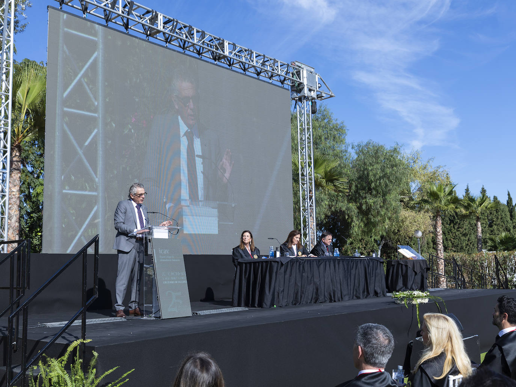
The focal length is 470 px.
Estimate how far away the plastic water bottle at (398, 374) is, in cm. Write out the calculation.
Edge pixels: (399, 365), (399, 385)
Actual size ≈ 13.1 cm
Size in the image = 385 - 365 = 20 px
Distance = focal length × actual size / size in the image = 470 × 13.1 / 20 = 307.9 cm
